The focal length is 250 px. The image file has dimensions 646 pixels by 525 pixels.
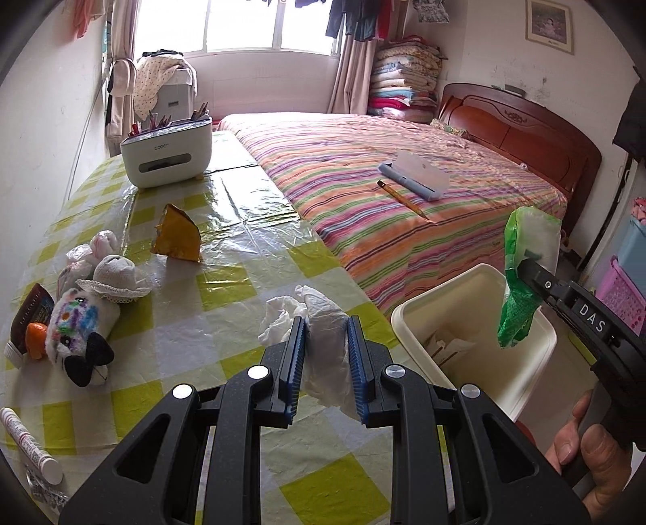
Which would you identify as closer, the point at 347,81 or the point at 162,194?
the point at 162,194

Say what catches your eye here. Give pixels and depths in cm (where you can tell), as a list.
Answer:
- brown bottle (28, 307)
- table (225, 282): 25.0 cm
- crumpled white plastic bag (323, 323): 11.4 cm

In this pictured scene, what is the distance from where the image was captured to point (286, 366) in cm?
8.0

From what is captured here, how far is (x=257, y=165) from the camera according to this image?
1.742ft

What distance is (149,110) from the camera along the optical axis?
1264 millimetres

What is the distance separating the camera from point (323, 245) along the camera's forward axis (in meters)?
0.314

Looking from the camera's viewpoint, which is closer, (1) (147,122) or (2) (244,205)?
(2) (244,205)

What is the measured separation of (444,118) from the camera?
1.964 meters

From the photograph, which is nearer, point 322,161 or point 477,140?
point 322,161

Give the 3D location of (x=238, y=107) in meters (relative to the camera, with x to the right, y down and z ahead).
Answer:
(-0.900, -1.648, 2.115)

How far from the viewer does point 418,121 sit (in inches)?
84.68

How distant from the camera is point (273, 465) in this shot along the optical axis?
125 mm

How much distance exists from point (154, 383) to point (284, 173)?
481 millimetres

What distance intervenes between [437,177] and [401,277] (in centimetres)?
25.4

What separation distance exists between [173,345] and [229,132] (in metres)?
0.906

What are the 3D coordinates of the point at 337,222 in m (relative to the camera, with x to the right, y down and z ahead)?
(0.020, -0.066, 0.380)

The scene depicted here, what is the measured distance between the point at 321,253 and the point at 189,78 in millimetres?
2063

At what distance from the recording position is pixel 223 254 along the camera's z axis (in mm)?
283
